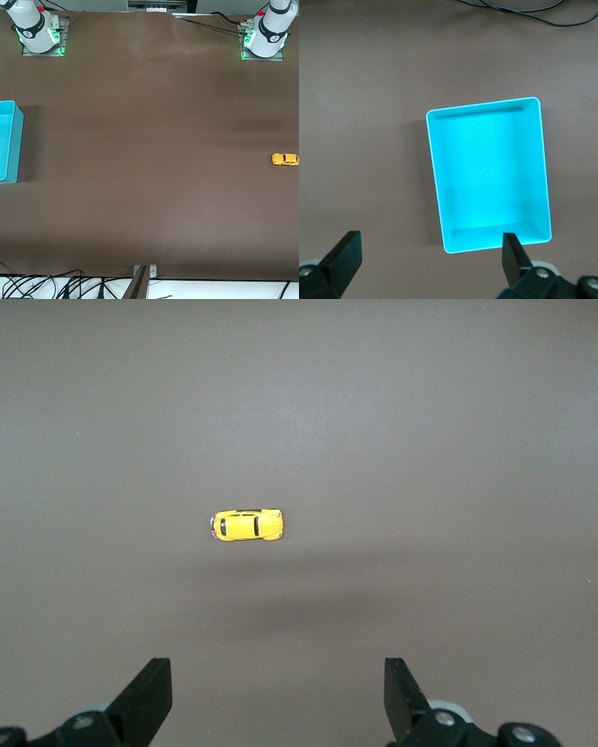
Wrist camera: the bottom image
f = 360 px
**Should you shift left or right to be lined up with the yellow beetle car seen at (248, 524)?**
left

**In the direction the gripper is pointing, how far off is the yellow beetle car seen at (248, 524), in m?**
0.374 m

